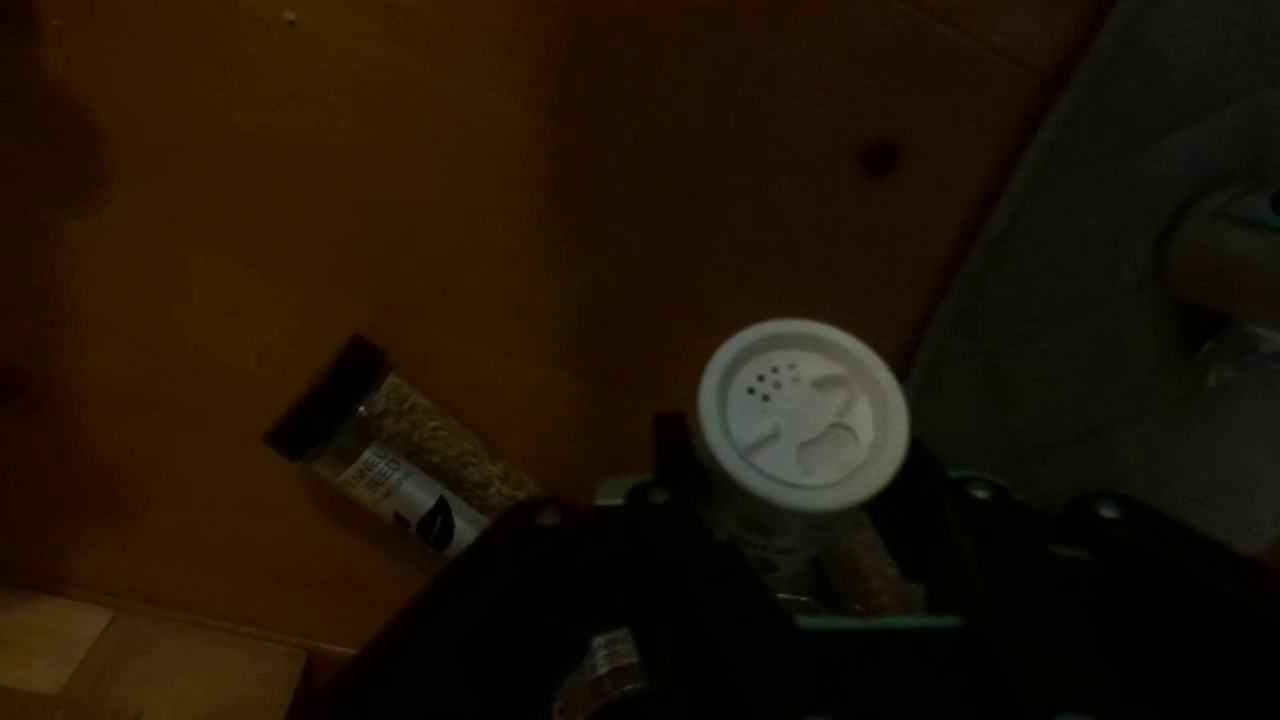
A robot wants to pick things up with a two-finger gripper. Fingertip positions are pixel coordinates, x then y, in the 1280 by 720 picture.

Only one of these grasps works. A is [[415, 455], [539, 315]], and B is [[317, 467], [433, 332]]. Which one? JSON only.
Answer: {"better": "B", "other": "finger_hits_object"}

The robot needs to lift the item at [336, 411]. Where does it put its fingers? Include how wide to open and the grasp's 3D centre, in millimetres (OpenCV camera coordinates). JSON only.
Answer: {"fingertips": [[383, 530], [440, 313]], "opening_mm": 90, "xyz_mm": [-82, 22, 255]}

